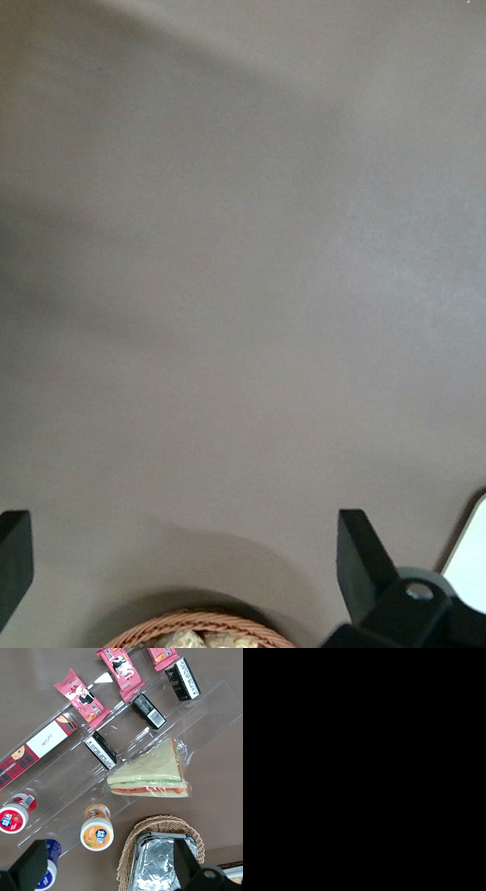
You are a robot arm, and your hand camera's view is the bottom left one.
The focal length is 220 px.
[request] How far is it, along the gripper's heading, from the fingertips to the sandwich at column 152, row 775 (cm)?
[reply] 19.2
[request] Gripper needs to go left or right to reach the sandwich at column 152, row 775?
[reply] right
